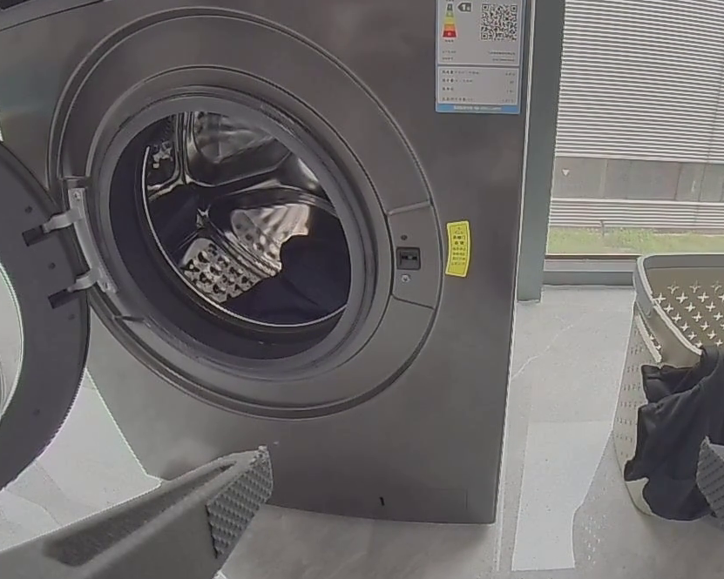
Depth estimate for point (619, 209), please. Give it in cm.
Estimated at 107.6 centimetres.
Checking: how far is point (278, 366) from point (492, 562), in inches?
Just about 16.2 inches.
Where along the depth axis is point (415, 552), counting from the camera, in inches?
The camera is 24.7 inches from point (415, 552).
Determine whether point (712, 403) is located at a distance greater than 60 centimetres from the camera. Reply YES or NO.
NO
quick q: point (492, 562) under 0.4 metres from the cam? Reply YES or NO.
NO
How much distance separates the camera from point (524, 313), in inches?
Somewhere near 42.5 inches.
